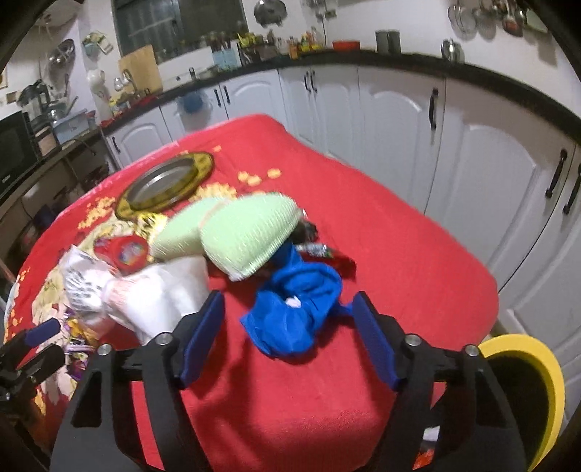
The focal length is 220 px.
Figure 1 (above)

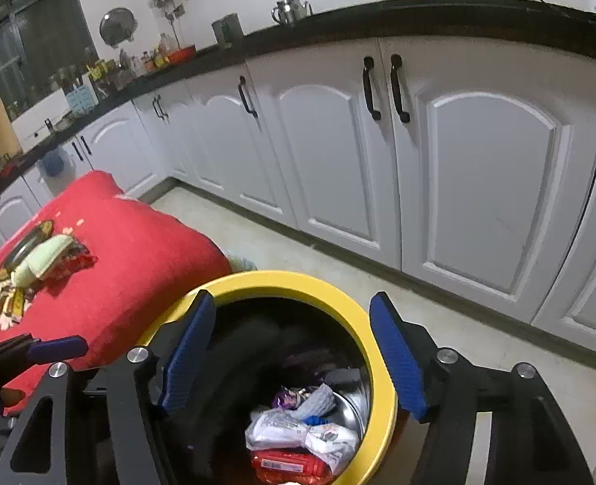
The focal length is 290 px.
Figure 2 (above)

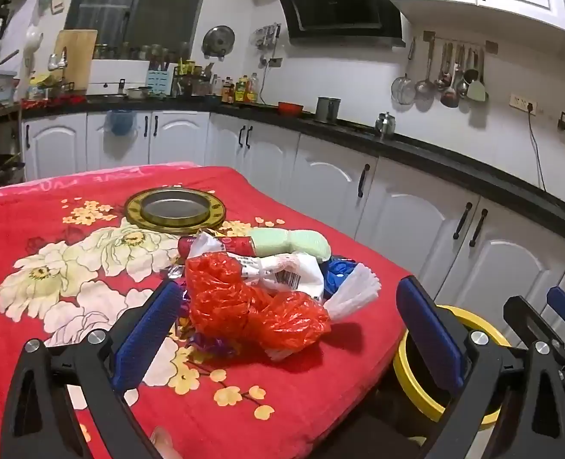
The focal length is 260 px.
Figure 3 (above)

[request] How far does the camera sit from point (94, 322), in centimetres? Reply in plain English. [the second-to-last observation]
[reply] Looks like 25.1 cm.
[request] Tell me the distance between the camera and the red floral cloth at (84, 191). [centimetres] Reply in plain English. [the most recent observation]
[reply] 44.9 cm.
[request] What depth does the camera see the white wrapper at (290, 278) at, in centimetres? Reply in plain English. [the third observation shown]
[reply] 28.8 cm.
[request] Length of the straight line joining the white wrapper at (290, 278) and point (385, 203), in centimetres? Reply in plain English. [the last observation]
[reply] Estimated: 71.2 cm.
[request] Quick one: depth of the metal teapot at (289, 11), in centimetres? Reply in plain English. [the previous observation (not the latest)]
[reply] Approximately 86.7 cm.
